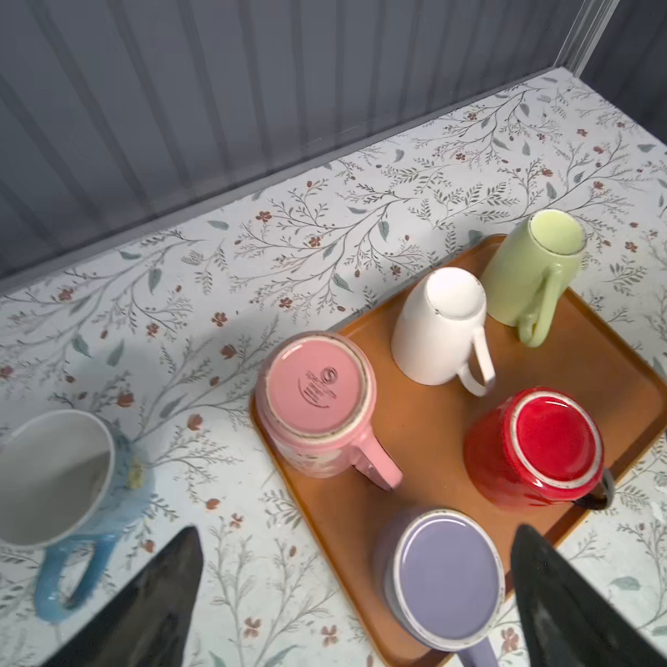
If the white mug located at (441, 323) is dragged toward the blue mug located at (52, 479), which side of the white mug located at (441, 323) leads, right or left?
Left
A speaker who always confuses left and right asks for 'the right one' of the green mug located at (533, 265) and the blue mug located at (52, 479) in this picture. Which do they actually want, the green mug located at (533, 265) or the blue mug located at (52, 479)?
The blue mug
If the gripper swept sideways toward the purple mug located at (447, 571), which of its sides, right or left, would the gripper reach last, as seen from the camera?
Right
